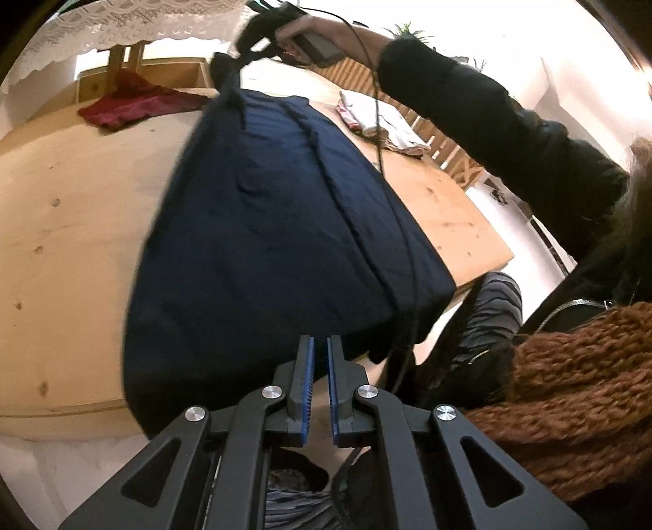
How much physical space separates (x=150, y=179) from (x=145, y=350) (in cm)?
21.6

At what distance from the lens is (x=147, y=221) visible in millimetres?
204

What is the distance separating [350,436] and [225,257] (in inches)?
7.10

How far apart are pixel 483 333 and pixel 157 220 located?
47.0cm

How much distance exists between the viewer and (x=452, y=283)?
0.303 metres

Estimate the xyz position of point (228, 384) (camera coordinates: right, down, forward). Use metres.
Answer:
(-0.069, 0.080, 0.159)

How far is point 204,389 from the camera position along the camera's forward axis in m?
0.151

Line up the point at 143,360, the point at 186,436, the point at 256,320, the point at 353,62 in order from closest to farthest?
the point at 186,436 < the point at 143,360 < the point at 256,320 < the point at 353,62

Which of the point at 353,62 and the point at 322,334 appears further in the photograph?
the point at 353,62

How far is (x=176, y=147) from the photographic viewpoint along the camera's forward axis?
0.921 feet

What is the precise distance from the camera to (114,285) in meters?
0.162

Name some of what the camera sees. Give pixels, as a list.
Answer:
- navy garment (265, 224)
- red garment (131, 104)
- wooden table (61, 245)

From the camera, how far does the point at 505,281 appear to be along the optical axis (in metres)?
0.364

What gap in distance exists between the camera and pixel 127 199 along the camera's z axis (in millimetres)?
212

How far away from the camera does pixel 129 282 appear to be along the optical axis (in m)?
0.167

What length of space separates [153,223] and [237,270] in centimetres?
11.2

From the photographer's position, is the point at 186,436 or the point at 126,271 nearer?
the point at 186,436

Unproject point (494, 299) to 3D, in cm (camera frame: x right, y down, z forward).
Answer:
(29.5, 4.3, 35.3)
